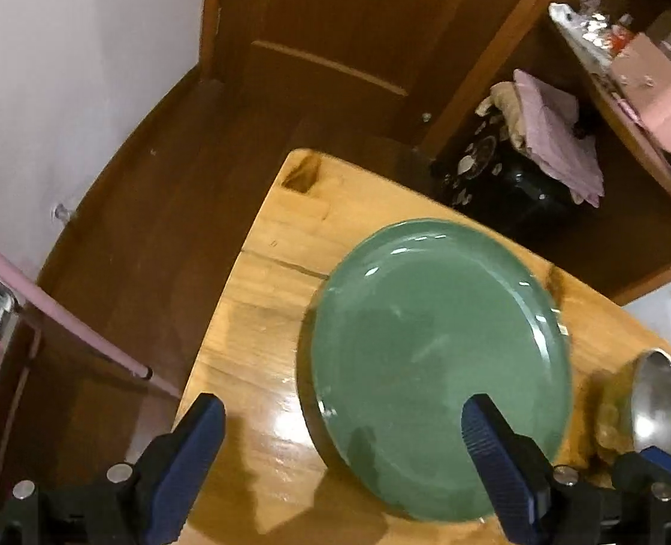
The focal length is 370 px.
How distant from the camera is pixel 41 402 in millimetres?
618

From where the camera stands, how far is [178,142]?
3.375 ft

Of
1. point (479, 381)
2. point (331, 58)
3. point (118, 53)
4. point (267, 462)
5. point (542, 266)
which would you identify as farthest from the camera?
point (331, 58)

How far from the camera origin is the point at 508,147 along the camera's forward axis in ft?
2.659

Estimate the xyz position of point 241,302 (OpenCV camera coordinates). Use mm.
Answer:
(-49, 15, 188)

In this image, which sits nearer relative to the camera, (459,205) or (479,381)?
(479,381)

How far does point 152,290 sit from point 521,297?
829 millimetres

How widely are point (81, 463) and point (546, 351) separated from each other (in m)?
0.891

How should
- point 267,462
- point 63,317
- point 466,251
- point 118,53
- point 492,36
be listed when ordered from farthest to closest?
point 492,36 > point 118,53 > point 63,317 > point 466,251 > point 267,462

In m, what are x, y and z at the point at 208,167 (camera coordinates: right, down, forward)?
(-0.374, -0.314, 1.018)

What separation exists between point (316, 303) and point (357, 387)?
5.1 centimetres

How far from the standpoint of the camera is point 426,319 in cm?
20.2

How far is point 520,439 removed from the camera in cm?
8.3

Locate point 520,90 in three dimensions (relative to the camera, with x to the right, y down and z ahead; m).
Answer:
(0.475, -0.484, 0.790)

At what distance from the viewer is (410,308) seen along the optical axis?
0.201m

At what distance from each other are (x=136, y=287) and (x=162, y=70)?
64.7 centimetres

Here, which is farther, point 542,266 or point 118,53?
point 118,53

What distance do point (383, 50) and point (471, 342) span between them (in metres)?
1.063

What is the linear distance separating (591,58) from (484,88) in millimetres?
431

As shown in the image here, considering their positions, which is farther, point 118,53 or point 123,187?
point 123,187

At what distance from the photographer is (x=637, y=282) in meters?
0.578

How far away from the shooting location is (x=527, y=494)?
0.206ft

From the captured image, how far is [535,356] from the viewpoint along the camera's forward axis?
0.685 feet
